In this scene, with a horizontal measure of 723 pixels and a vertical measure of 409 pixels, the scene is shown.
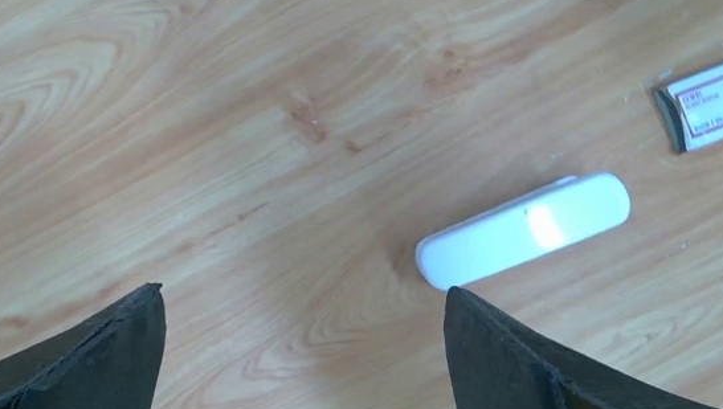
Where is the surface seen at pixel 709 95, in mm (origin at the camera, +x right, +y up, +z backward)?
(193, 60, -340)

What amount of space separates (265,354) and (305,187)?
0.10 meters

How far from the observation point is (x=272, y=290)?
33.1 centimetres

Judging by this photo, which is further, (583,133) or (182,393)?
(583,133)

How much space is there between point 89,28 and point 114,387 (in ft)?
0.96

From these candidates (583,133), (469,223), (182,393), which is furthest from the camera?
(583,133)

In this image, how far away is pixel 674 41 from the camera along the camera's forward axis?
353 mm

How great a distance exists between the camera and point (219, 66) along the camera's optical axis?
0.34 metres

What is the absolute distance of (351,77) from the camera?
34.1 centimetres

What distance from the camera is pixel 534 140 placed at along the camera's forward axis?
1.132 feet

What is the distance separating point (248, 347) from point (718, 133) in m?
0.29

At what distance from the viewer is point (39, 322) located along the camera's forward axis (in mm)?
321

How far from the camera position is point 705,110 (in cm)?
34.0

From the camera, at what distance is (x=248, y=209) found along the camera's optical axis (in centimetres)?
33.3

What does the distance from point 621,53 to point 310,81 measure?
0.18 m

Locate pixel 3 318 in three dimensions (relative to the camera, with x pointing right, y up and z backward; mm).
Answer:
(-215, -68, -320)

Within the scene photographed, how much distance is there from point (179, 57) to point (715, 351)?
0.36 metres

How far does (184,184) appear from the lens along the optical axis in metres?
0.33

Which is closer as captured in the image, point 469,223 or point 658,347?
point 469,223

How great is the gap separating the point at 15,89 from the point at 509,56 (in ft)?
0.97

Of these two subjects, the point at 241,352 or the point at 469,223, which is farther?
the point at 241,352

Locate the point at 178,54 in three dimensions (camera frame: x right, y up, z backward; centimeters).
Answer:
(-11.0, 8.9, -33.6)

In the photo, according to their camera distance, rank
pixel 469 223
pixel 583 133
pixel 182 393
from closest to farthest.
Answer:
pixel 469 223 < pixel 182 393 < pixel 583 133
